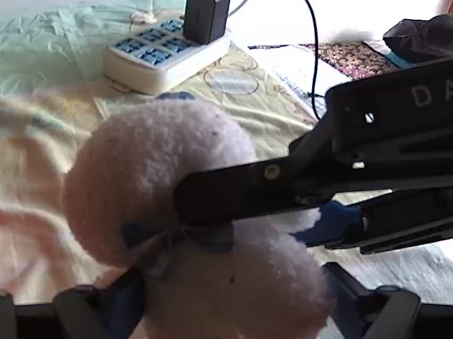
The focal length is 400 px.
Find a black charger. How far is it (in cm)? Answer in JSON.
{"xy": [207, 15], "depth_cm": 43.6}
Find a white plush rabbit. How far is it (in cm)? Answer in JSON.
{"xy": [176, 191], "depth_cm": 12.5}
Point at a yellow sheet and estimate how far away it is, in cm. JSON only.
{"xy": [6, 149], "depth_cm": 32.5}
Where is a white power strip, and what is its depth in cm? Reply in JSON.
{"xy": [166, 58], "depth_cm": 42.7}
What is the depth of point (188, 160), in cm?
13.2
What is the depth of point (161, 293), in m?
0.124
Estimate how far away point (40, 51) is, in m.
0.457
